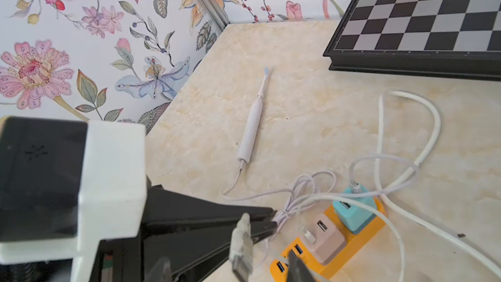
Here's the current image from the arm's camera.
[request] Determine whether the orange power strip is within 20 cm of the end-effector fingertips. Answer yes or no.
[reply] no
